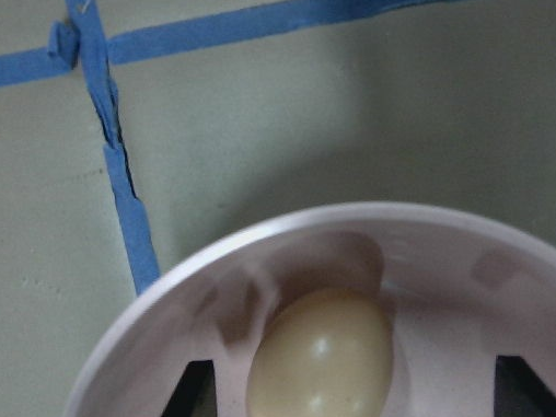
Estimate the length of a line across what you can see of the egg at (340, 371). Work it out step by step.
Physical size: about 4.2 cm
Opposite edges: (250, 371), (391, 371)
Size in the image = 391 - 250 = 141 px
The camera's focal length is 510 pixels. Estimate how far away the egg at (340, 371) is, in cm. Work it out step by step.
Distance from the camera = focal length * physical size / size in the image = 510 * 4.2 / 141 = 15.2 cm
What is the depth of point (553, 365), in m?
0.155
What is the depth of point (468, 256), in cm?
15.9
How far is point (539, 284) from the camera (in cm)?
15.2
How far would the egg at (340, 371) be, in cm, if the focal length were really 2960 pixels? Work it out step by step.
Distance from the camera = focal length * physical size / size in the image = 2960 * 4.2 / 141 = 88.2 cm
